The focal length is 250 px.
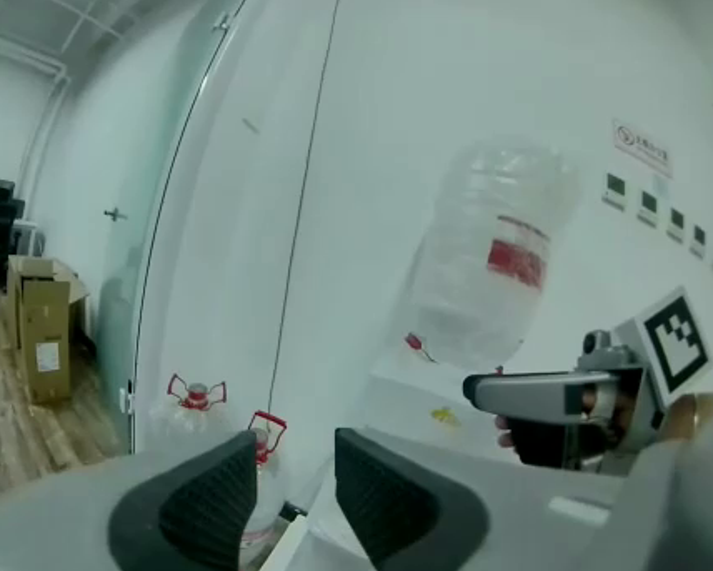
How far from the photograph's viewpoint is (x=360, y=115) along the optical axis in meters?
0.740

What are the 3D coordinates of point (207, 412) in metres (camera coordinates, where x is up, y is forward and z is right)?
(-0.400, 0.633, -0.458)

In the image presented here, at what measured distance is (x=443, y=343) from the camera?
1.562 ft

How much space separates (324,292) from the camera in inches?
28.89

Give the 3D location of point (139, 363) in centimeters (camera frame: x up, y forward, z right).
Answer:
(-23.3, 56.2, -65.8)

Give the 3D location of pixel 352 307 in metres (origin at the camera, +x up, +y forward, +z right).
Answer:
(-0.061, 0.714, -0.011)

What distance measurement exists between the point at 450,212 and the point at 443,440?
1.343 feet

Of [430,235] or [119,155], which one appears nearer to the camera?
[430,235]

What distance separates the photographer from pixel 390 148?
2.343 ft

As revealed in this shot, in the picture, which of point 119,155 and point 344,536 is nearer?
point 344,536

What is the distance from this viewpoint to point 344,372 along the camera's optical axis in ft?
2.323

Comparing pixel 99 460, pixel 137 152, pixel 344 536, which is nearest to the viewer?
pixel 344 536

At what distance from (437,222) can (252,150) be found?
70.2 centimetres

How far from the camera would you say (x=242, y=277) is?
31.47 inches

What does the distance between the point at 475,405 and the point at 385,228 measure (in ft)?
1.938

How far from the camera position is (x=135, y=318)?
0.556 meters

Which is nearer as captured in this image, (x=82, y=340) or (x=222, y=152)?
(x=222, y=152)

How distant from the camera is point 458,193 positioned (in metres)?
0.472

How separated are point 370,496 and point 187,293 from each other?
2.699 feet

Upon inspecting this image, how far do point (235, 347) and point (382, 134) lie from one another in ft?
2.773

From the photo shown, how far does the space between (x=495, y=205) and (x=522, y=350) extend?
1.351 ft

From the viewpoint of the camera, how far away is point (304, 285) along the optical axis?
749mm

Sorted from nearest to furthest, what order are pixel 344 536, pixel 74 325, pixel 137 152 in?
1. pixel 344 536
2. pixel 137 152
3. pixel 74 325
